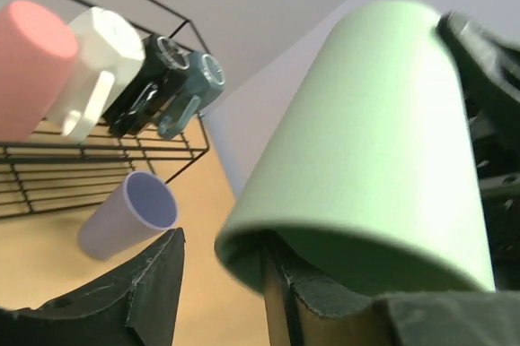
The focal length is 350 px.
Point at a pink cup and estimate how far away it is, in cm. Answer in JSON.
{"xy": [10, 72], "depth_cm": 26.1}
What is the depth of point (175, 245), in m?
0.124
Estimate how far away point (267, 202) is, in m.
0.105
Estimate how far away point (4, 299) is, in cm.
37.5
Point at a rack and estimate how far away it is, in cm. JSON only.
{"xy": [46, 174], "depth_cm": 49.6}
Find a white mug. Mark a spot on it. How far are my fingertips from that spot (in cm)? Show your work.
Where the fingertips would meet: at (221, 235), depth ≈ 14.9 cm
White mug: at (111, 54), depth ≈ 32.7 cm
Ahead = object depth - fingertip depth = 32.7 - 14.9 = 17.8 cm
Right of the fingertips ≈ -11.0 cm
Down from the fingertips ≈ -15.1 cm
Distance = √(ahead² + right² + down²) = √(17.8² + (-11.0)² + (-15.1)²) = 25.8 cm
